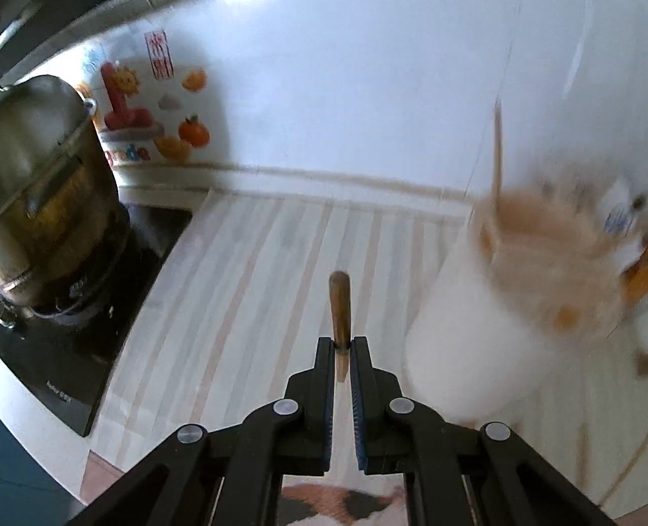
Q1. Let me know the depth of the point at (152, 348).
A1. 0.34 m.

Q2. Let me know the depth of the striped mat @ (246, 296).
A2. 0.38 m.

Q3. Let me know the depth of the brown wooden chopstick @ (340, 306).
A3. 0.12 m.

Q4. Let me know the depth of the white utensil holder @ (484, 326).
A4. 0.17 m.

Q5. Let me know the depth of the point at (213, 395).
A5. 0.31 m.

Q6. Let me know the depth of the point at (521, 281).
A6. 0.16 m.

